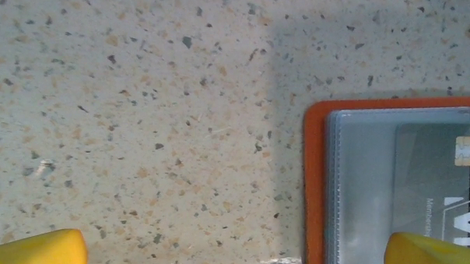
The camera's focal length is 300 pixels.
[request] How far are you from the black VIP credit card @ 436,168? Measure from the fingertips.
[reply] ~8.2 cm
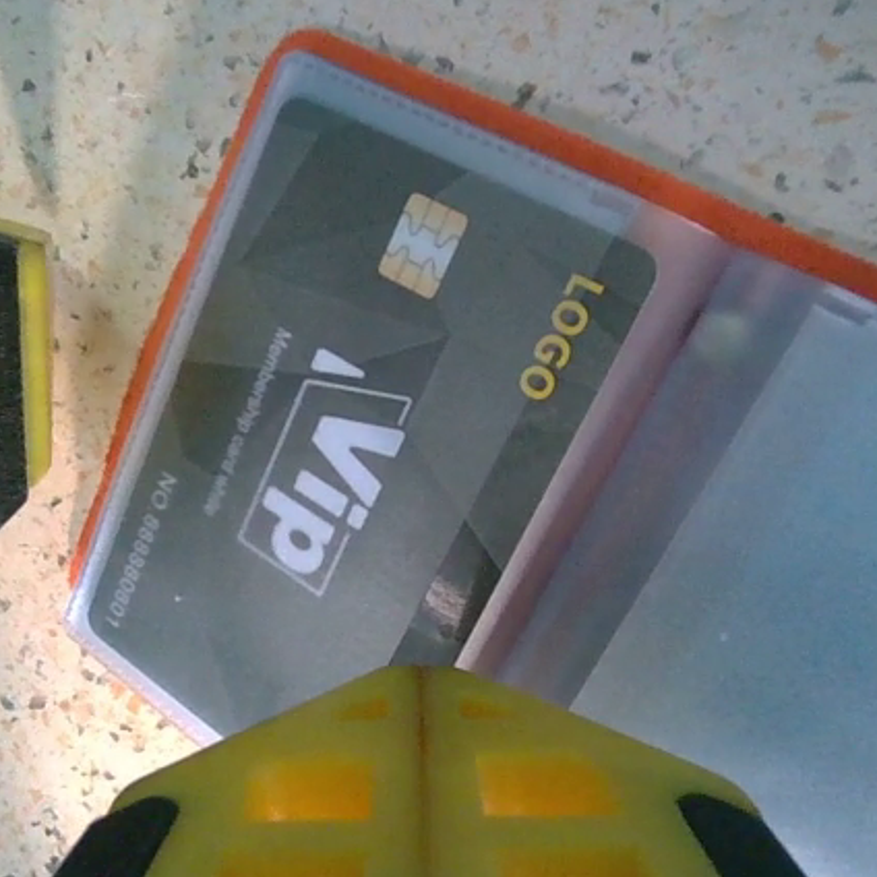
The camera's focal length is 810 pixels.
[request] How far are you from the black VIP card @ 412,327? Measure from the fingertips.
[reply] ~4.8 cm
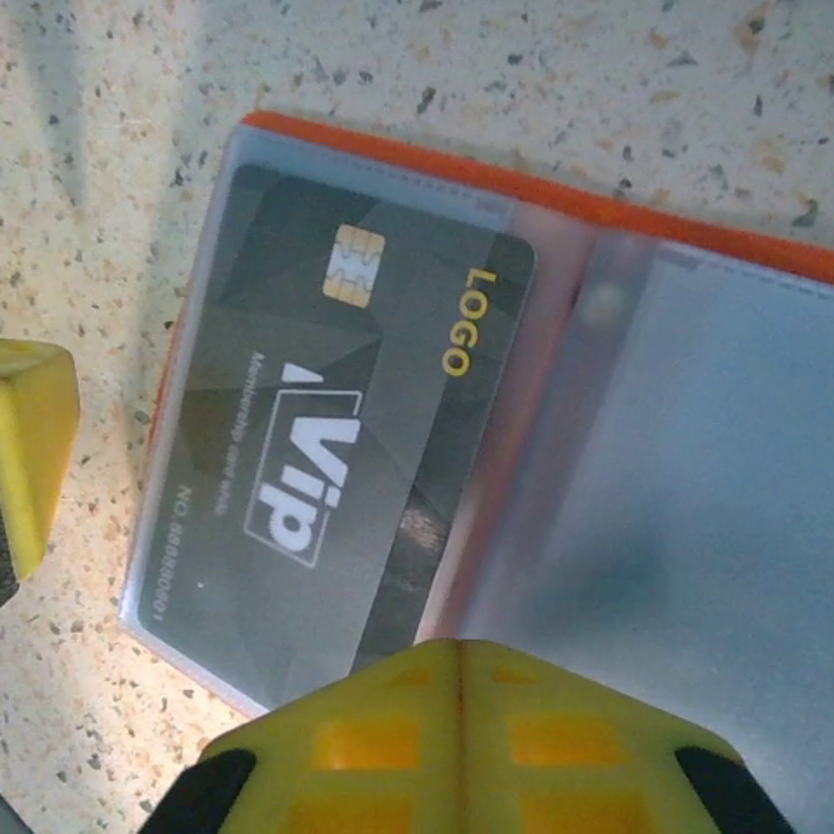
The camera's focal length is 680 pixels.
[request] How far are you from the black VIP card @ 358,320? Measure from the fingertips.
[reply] ~5.8 cm
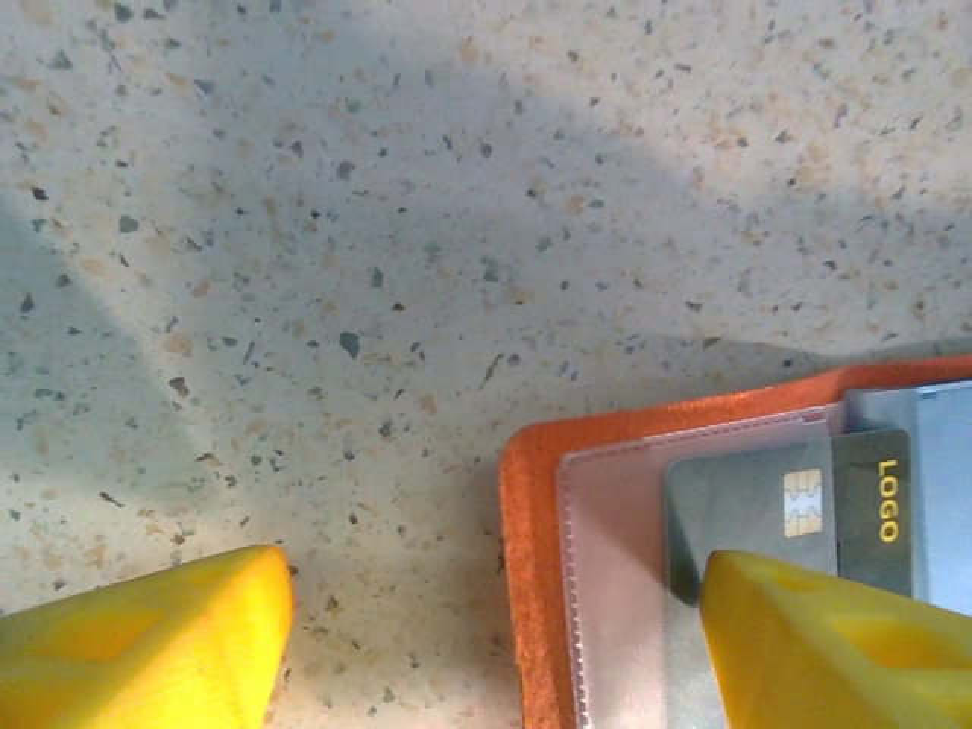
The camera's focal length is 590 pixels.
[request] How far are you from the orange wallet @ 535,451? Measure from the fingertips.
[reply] ~2.1 cm
